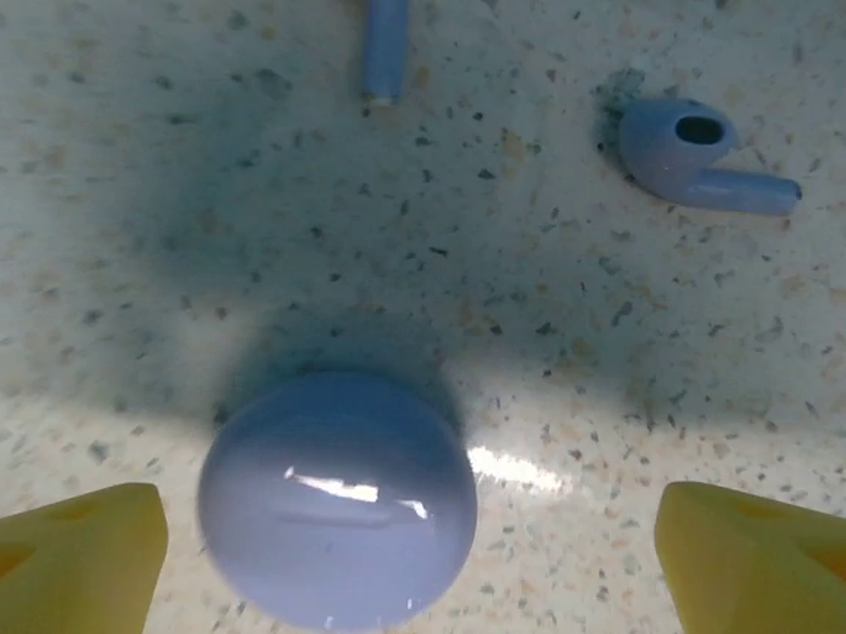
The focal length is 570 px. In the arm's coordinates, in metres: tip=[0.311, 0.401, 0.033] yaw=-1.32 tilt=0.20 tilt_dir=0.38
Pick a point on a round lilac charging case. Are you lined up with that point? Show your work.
Round lilac charging case: at (338, 498)
Going straight down, the gripper lands at: (409, 511)
Gap right in the image: about -0.012 m
Gap up in the image: about 0.003 m
Image right, in the arm's axes = (cos(yaw), sin(yaw)) = (cos(-1.32), sin(-1.32)) = (0.248, -0.969)
Image up, in the arm's axes = (-sin(yaw), cos(yaw)) = (0.969, 0.248)
Move = gap right * image right + gap up * image up = -0.012 * (0.248, -0.969) + 0.003 * (0.969, 0.248) = (0.000, 0.012) m
Goal = tip + move = (0.311, 0.401) + (0.000, 0.012) = (0.311, 0.413) m
Length of the move = sqrt(0.000^2 + 0.012^2) = 0.012 m
Lined up (within 0.02 m)? 0.012 < 0.02, so yes
